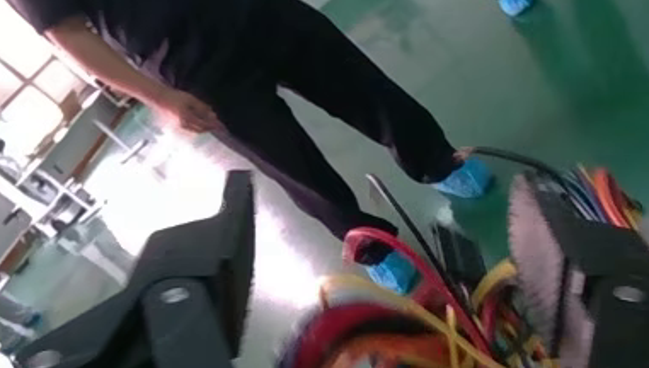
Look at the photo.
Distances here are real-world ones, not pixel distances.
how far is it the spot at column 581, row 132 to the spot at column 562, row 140 Around 0.067 metres
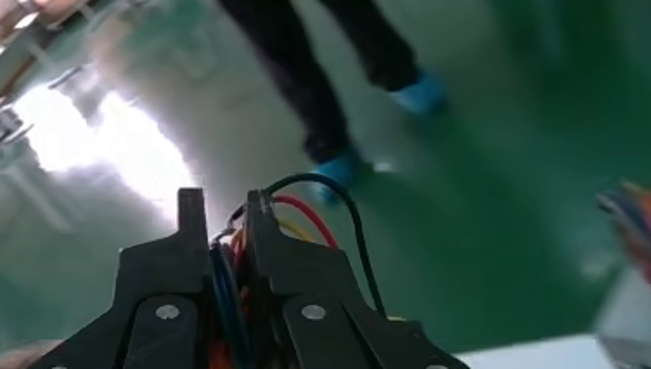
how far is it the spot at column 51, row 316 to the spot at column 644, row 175 Around 2.431 metres
